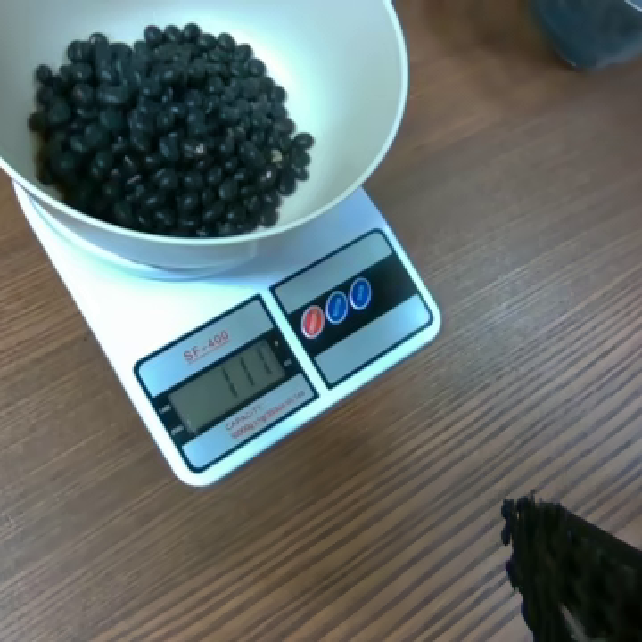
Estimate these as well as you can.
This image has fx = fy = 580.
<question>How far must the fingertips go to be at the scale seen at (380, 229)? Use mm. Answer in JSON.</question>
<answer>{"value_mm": 222}</answer>
